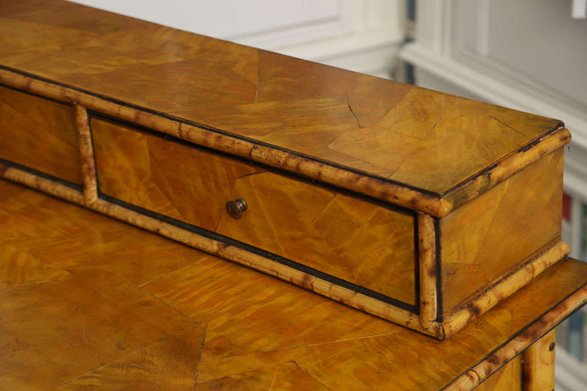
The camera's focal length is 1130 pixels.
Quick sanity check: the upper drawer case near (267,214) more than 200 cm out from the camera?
No

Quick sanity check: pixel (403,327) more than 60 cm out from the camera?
Yes

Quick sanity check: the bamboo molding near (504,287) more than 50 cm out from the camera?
Yes

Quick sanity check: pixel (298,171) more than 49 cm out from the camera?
Yes

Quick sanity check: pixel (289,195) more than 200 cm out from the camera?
No

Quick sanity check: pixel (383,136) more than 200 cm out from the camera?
No

